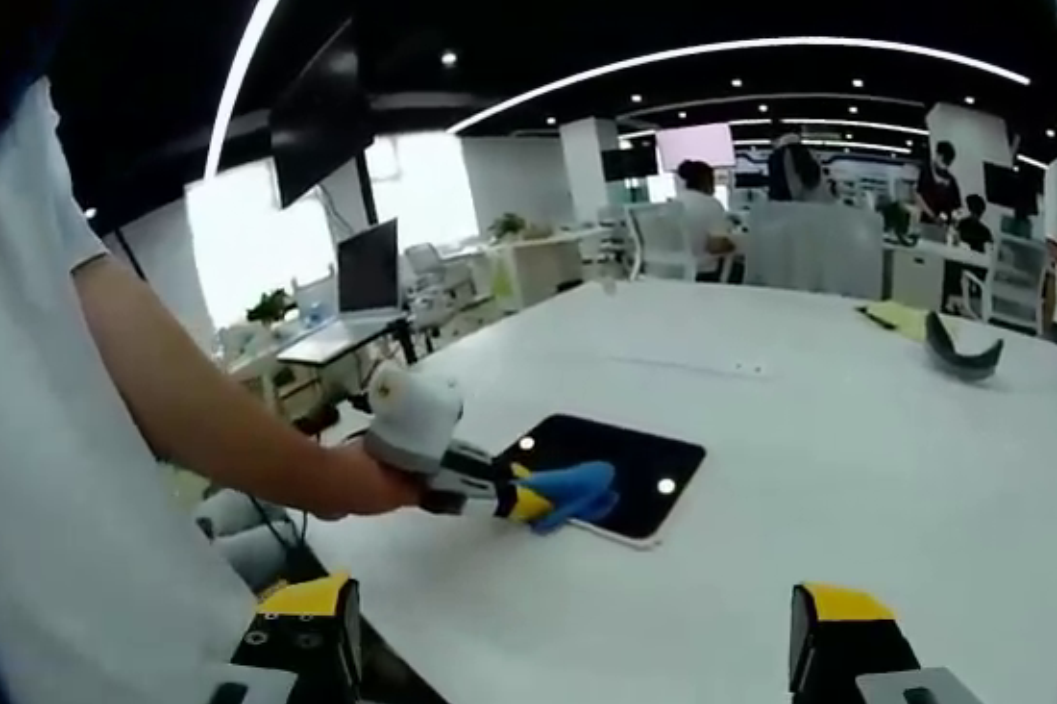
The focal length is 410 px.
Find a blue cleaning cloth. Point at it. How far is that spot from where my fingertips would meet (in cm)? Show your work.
Where the fingertips would meet: at (593, 570), depth ~ 12.8 cm
Blue cleaning cloth: at (581, 493), depth ~ 38.6 cm
Forward = object depth - fingertip depth = 38.6 - 12.8 = 25.8 cm
Right of the fingertips ~ 1.0 cm
Down from the fingertips ~ 3.0 cm
Straight-line distance = sqrt(forward**2 + right**2 + down**2) = sqrt(25.8**2 + 1.0**2 + 3.0**2) = 26.0 cm
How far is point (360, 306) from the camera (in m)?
1.00
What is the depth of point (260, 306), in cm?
224.7
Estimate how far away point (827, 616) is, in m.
0.08
